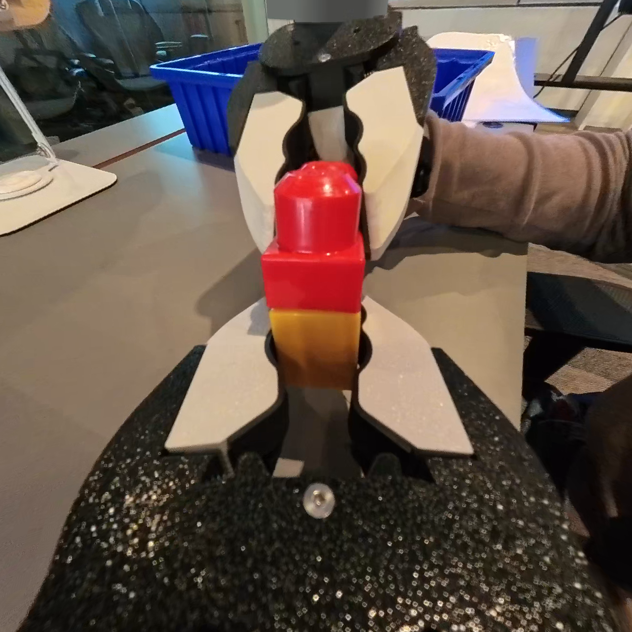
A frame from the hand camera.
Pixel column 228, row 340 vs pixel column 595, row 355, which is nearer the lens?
pixel column 228, row 340

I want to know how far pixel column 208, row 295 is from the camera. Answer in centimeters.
23.2

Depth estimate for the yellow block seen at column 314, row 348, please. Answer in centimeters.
9.7

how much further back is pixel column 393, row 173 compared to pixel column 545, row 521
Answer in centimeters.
4.7

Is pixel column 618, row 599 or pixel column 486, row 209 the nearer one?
pixel column 618, row 599

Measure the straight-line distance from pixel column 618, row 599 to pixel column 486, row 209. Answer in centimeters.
25.3

